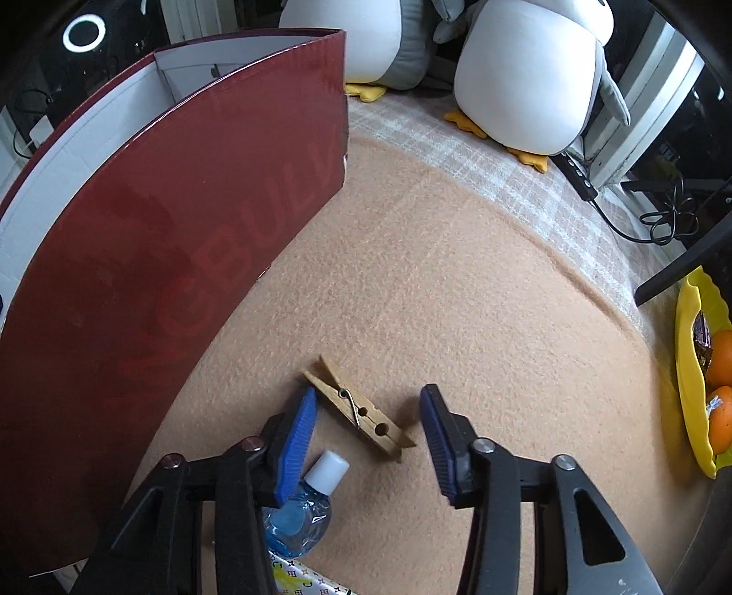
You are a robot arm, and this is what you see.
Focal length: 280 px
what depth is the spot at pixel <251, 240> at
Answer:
11.5 cm
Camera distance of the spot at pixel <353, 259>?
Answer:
14.9 cm
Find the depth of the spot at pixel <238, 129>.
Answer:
6.9 cm
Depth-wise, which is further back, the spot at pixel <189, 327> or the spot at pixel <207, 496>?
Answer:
The spot at pixel <189, 327>
